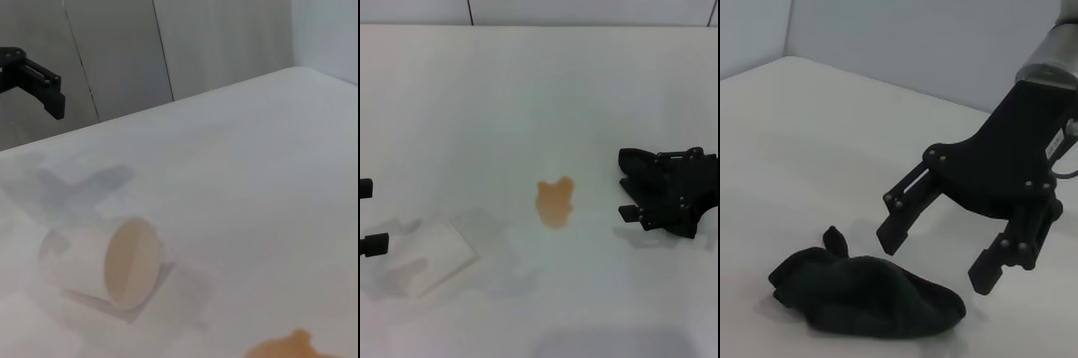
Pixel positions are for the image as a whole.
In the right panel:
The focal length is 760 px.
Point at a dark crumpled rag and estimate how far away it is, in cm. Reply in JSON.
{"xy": [863, 298], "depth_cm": 49.9}
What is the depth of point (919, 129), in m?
0.88
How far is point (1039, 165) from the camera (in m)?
0.46
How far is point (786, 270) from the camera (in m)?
0.49
